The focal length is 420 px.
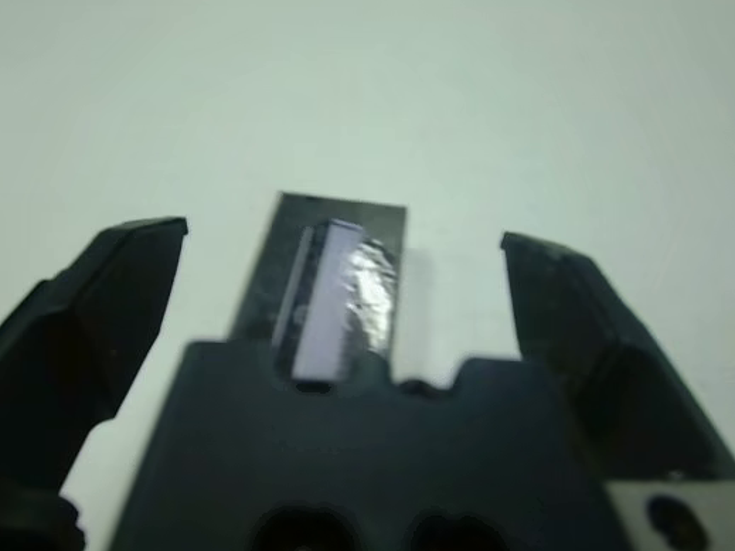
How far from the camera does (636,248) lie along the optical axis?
0.635 ft

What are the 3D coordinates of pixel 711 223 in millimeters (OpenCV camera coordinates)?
(161, -25, 206)

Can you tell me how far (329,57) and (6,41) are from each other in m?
0.233

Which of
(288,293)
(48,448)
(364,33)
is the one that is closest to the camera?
(48,448)

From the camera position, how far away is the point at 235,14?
31.0 cm

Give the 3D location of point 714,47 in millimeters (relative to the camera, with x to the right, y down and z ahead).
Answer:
(254, -168, 316)

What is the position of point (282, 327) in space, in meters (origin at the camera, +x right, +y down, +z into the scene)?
(-0.028, 0.017, 0.135)

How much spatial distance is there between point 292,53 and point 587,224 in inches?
8.42

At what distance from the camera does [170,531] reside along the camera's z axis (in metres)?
0.038

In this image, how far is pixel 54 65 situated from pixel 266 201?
0.198 m

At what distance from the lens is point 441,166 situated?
22.0 centimetres

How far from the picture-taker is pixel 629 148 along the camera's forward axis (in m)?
0.237

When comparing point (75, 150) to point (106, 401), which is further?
point (75, 150)

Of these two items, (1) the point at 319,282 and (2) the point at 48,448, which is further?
(1) the point at 319,282

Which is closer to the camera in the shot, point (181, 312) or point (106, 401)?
point (106, 401)

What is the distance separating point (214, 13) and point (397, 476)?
0.367 m

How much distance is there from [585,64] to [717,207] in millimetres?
134

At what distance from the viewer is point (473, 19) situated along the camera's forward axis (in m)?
0.320

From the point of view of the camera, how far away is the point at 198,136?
0.733ft

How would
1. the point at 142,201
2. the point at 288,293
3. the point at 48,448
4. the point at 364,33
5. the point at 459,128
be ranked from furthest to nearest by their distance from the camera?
the point at 364,33, the point at 459,128, the point at 142,201, the point at 288,293, the point at 48,448

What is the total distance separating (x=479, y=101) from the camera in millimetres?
257

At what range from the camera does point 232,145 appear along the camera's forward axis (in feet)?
0.724

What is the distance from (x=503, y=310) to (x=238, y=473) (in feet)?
0.478
